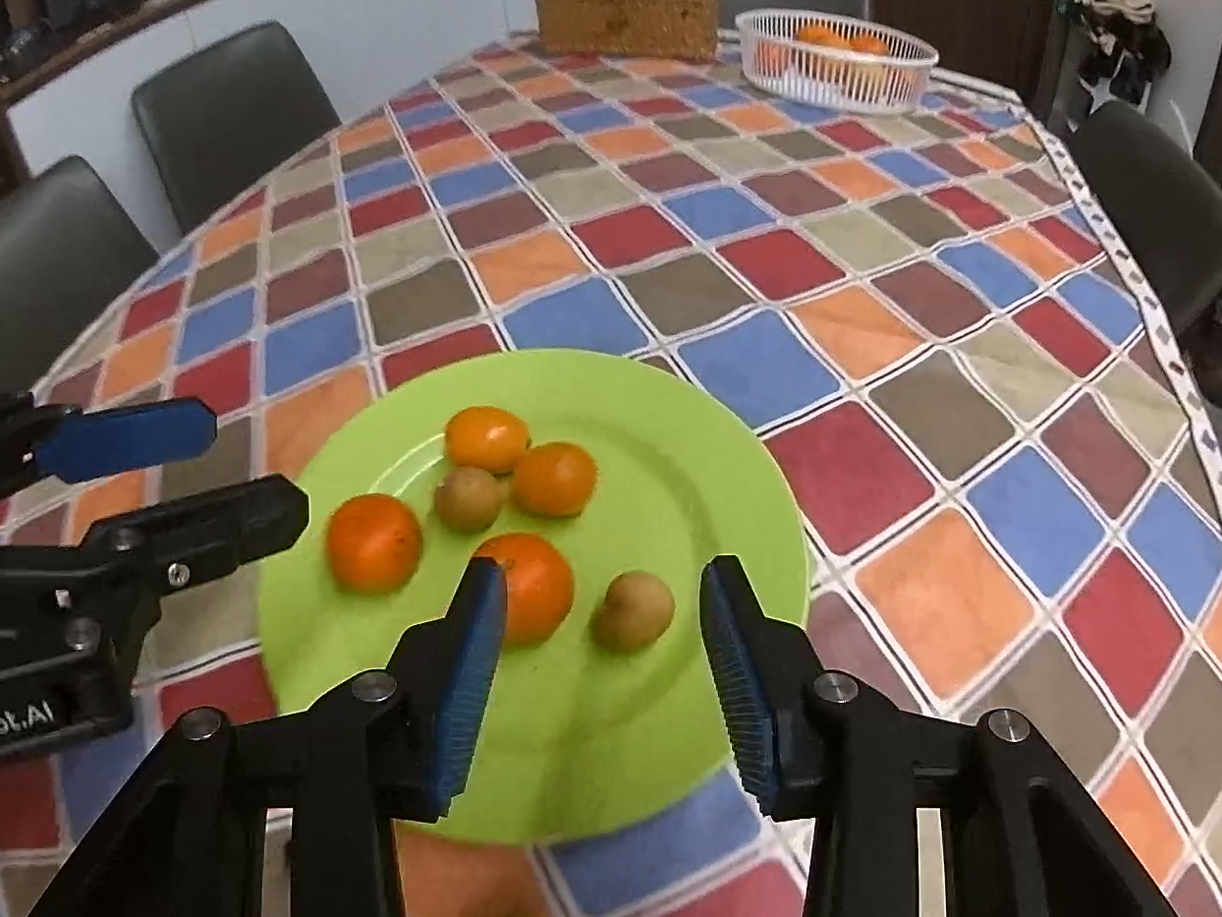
The smaller orange at (553, 479): how wide (metres)? A rough figure will do. Tell me briefly. -> Something like 0.03 m.
What's the distance to the green plate from the camera position (metres)? A rough figure will do. Tell me briefly. -> Roughly 0.18 m.
How far apart, point to point, are the green plate at (591, 740) and the smaller orange at (553, 479) (metres)? A rough figure will do. Answer in a sentence. -> My estimate is 0.10 m.
please estimate depth for the smaller orange at (553, 479)
Give it in metres. A rough figure will do. Tell me briefly. -> 0.23 m from the camera.
